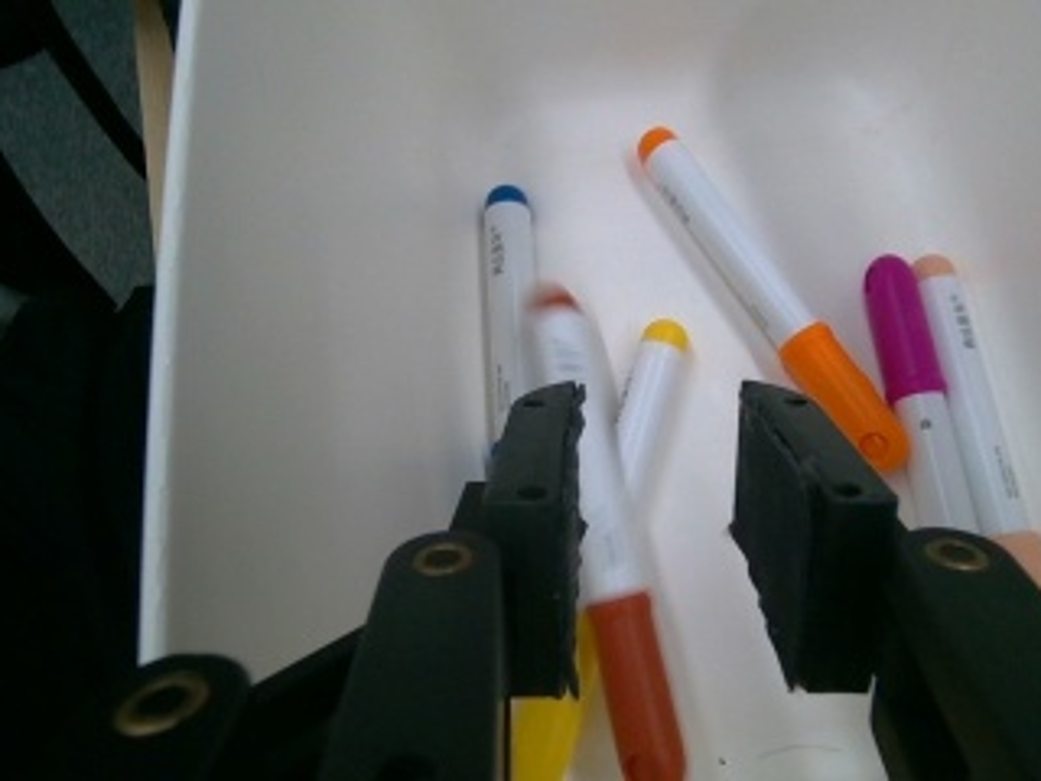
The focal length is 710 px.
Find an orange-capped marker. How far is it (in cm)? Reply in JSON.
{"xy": [818, 366], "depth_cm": 20.7}
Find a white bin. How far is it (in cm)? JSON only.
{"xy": [1039, 138], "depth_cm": 19.5}
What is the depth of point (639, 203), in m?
0.242
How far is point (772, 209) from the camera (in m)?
0.241
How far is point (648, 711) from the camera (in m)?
0.175
